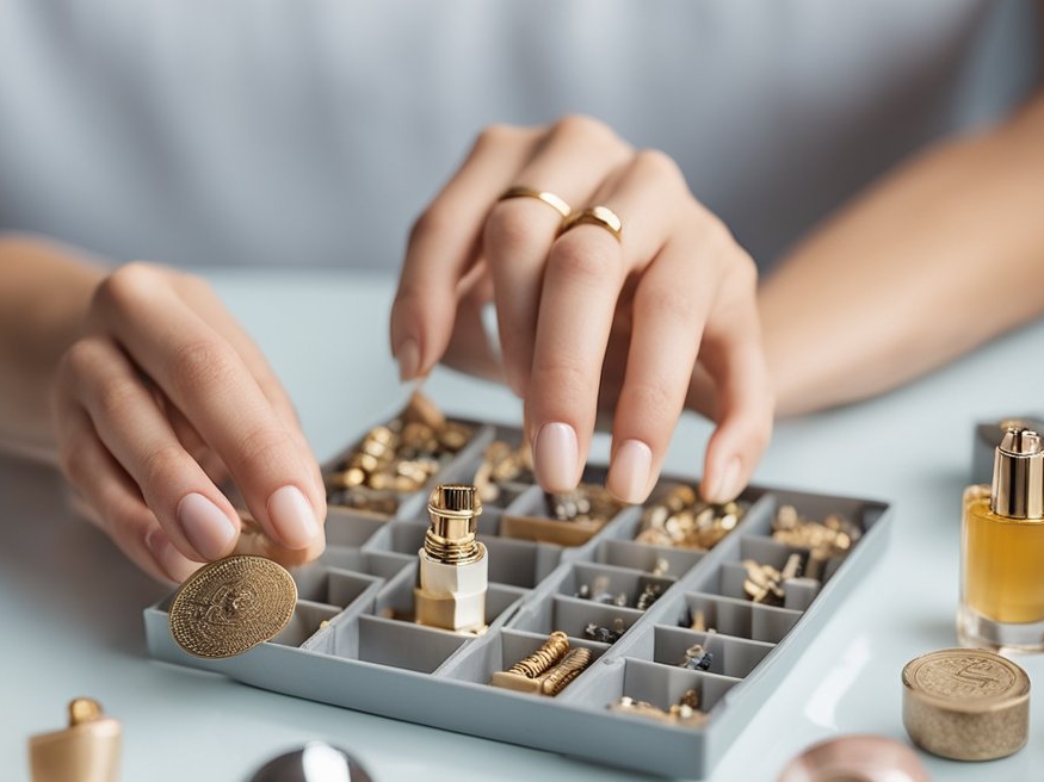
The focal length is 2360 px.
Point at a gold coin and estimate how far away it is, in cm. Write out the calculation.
Position in the image: (232, 607)
Endpoints: (172, 632), (294, 582)
Apparent size = sqrt((294 - 172)**2 + (632 - 582)**2) = 132 px
Real size ~ 3.6 cm
Depth = focal length * real size / apparent size = 2360 * 3.6 / 132 = 64.4 cm
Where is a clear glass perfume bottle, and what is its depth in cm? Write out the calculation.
Position in the image: (1015, 553)
Endpoints: (1009, 649), (1021, 428)
Apparent size = sqrt((1021 - 1009)**2 + (649 - 428)**2) = 221 px
Real size ~ 6.1 cm
Depth = focal length * real size / apparent size = 2360 * 6.1 / 221 = 65.1 cm
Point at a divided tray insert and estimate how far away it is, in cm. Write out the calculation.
Position in the image: (558, 589)
Endpoints: (146, 624), (836, 607)
Apparent size = sqrt((836 - 146)**2 + (624 - 607)**2) = 690 px
Real size ~ 19.4 cm
Depth = focal length * real size / apparent size = 2360 * 19.4 / 690 = 66.4 cm
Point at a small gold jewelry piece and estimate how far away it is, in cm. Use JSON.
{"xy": [78, 777], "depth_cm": 56.0}
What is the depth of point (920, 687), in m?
0.61
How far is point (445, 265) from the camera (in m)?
0.75
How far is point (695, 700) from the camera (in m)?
0.62
